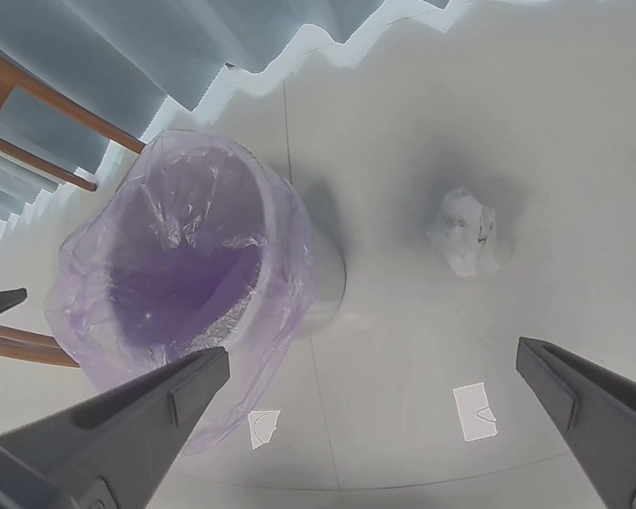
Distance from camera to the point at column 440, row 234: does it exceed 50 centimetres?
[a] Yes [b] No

[b]

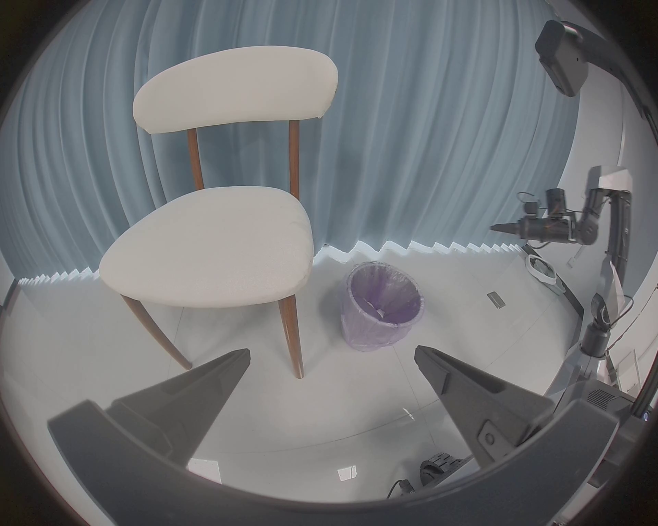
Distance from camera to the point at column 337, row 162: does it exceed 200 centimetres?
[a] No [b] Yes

[a]

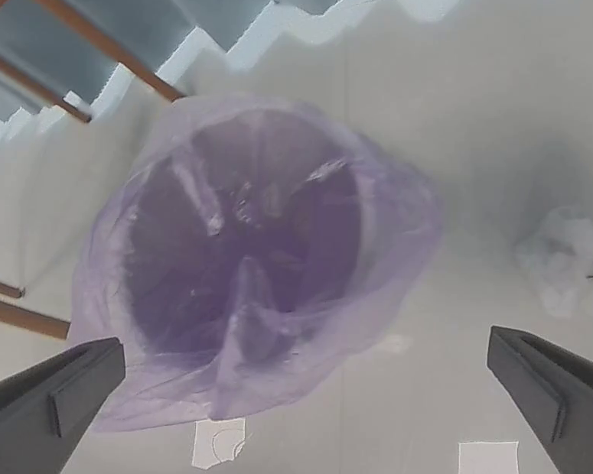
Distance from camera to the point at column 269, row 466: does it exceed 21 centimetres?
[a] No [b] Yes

[b]

